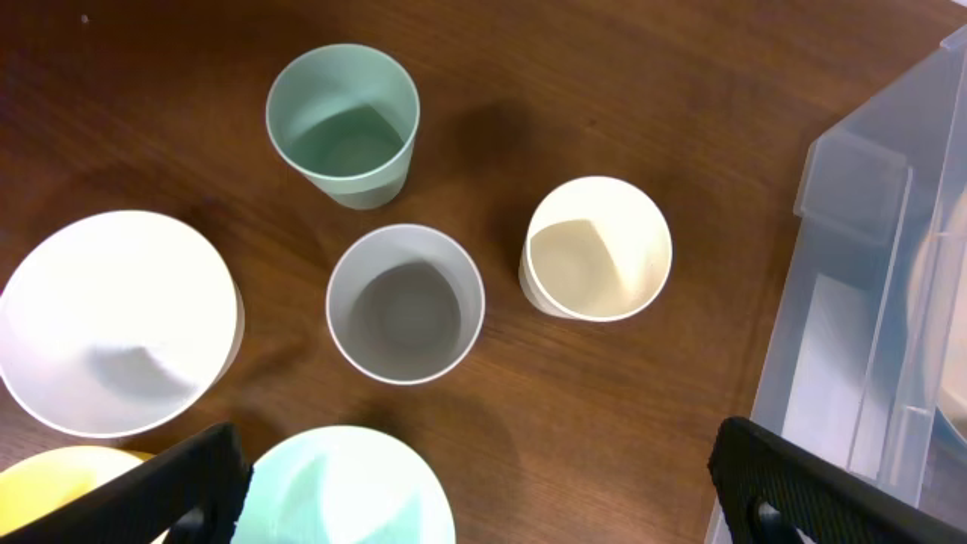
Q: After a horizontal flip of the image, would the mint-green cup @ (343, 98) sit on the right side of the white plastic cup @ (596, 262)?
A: Yes
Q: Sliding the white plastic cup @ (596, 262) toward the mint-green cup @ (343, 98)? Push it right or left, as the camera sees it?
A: Left
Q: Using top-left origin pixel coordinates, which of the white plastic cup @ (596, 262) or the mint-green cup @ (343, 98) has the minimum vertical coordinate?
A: The mint-green cup
